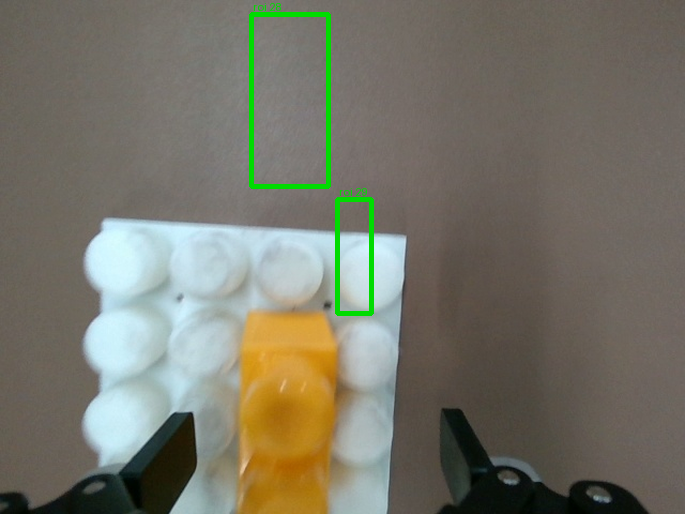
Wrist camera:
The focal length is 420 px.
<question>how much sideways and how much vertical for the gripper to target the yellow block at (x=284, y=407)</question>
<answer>0.7 cm left, 2.5 cm up.</answer>
